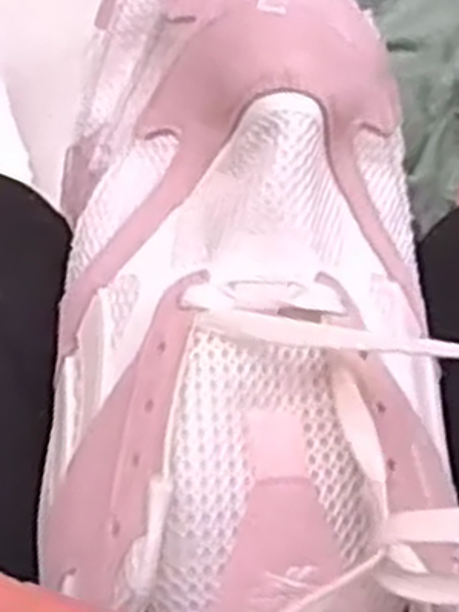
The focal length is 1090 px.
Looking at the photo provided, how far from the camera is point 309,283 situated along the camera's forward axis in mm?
325

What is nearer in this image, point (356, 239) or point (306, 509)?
point (306, 509)

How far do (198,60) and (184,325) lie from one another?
9.2cm

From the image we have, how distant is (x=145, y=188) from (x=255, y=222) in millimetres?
48

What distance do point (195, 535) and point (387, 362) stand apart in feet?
0.26

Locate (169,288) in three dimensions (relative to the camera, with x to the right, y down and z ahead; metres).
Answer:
(-0.018, -0.005, 0.330)

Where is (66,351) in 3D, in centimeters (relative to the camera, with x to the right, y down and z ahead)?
(-5.3, 1.5, 35.4)

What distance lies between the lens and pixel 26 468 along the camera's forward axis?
1.142 feet

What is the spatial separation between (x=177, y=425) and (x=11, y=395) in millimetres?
67

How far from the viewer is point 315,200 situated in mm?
335

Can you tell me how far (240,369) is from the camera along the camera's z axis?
0.32 meters

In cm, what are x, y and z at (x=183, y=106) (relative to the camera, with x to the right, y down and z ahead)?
(-1.5, -6.5, 36.0)

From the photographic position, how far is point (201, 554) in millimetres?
303

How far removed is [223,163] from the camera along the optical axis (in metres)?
0.35

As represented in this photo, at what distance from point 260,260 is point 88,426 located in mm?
72

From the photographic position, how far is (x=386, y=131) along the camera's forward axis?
0.36 m

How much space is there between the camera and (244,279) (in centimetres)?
32.6

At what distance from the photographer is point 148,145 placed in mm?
365

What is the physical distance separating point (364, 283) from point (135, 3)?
0.446 feet

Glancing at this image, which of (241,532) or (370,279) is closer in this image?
(241,532)
